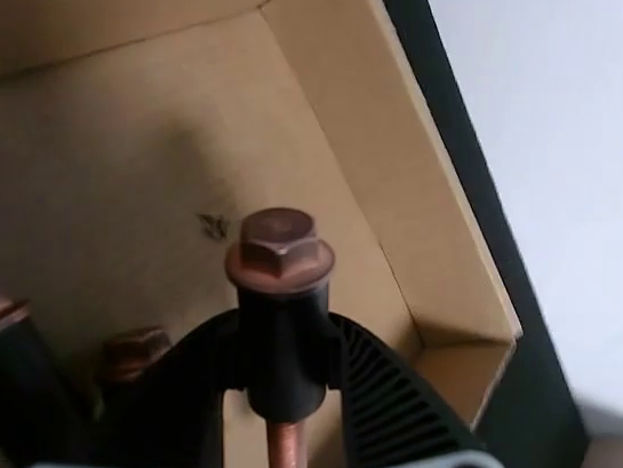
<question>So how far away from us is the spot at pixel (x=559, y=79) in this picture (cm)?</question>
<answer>25.6 centimeters</answer>
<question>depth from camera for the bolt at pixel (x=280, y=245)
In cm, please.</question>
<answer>10.7 centimeters</answer>
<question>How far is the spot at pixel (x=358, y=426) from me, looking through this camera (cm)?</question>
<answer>9.2 centimeters</answer>
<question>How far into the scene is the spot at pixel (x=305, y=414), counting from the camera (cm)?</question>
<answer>12.5 centimeters</answer>
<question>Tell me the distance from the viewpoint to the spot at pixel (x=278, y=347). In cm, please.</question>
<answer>11.5 centimeters</answer>
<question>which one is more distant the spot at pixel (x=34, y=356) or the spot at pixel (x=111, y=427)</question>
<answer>the spot at pixel (x=34, y=356)</answer>
